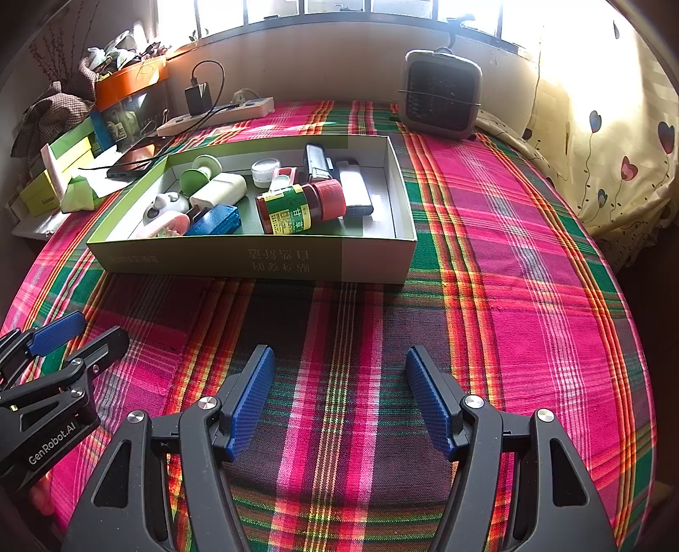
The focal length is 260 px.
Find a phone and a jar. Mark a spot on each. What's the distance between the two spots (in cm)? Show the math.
Phone: pixel (149, 146), depth ~ 31.5 cm
Jar: pixel (291, 209), depth ~ 15.3 cm
Offset in the image plane ~ 35.4 cm
Depth offset = 31.5 - 15.3 = 16.2 cm
Total distance = sqrt(offset in the image plane**2 + depth offset**2) = sqrt(35.4**2 + 16.2**2) = 38.9 cm
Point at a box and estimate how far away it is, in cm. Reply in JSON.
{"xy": [373, 250], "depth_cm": 12.8}
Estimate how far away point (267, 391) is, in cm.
10.5
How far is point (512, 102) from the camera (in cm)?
36.0
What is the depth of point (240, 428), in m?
0.069
